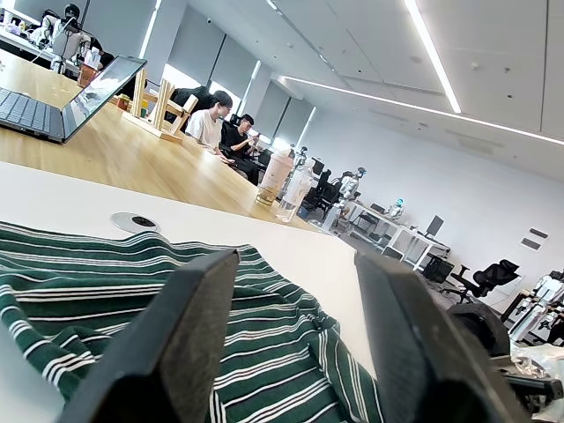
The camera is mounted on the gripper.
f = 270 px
> Which is more close to camera, the spot at (538, 368) or the spot at (30, 162)?
A. the spot at (538, 368)
B. the spot at (30, 162)
A. the spot at (538, 368)
> depth check: the spot at (19, 266) beyond the spot at (20, 322)?
A. No
B. Yes
B. Yes
> The spot at (269, 343): more than 10 cm from the lens or not?
A. No
B. Yes
B. Yes
> If I'm looking through this camera, how far away is the spot at (549, 389)?
A. 19.9 cm
B. 91.9 cm
C. 33.1 cm
D. 55.2 cm
A. 19.9 cm
